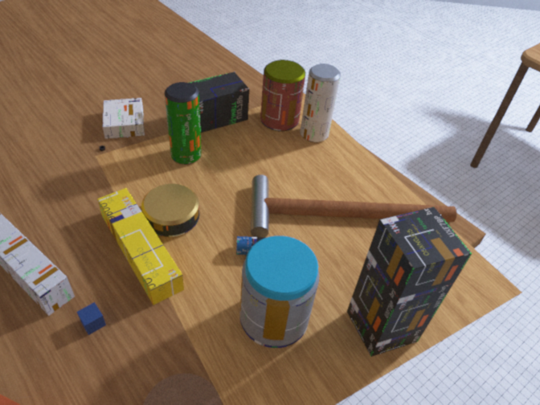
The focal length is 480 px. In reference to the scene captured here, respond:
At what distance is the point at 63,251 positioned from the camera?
67.4 cm

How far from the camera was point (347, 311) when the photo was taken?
63.9 centimetres

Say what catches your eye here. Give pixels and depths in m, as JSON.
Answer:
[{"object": "jar", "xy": [278, 291], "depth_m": 0.513}, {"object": "box", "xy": [19, 257], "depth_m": 0.606}, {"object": "can", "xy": [171, 210], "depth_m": 0.696}]

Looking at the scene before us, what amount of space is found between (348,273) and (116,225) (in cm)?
33.4

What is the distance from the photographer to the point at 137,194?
762 mm

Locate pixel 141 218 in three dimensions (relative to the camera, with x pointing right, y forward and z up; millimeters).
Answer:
(-183, 678, -22)

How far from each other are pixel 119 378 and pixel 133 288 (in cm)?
12.4

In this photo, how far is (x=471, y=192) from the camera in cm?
175.1

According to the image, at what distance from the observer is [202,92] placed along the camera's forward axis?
84.7cm

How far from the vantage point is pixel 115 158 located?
815 mm

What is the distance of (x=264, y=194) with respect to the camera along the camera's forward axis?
74.6 cm

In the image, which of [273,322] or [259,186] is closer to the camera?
[273,322]

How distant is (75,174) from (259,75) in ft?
1.46

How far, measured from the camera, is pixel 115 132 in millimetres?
844

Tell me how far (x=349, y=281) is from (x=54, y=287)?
0.39 meters

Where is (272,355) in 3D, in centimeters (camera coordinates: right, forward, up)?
(0.2, 59.1, -18.8)

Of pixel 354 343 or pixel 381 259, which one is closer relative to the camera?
pixel 381 259

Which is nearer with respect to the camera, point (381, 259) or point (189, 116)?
point (381, 259)
